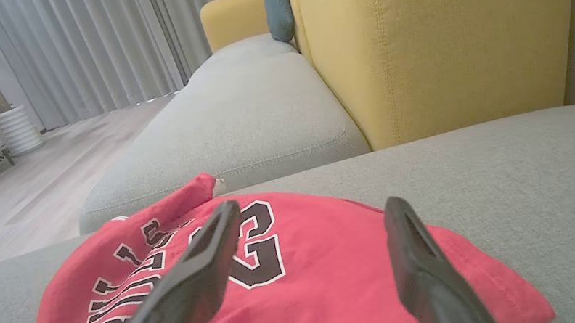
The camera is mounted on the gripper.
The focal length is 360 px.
The spot at pixel x=239, y=7 sits 264.5 centimetres from the camera.
The camera sees the spot at pixel x=276, y=134 at a depth of 66.6 centimetres.
The actual distance between the spot at pixel x=13, y=75 and the spot at pixel x=479, y=202 is close to 445.2 centimetres.
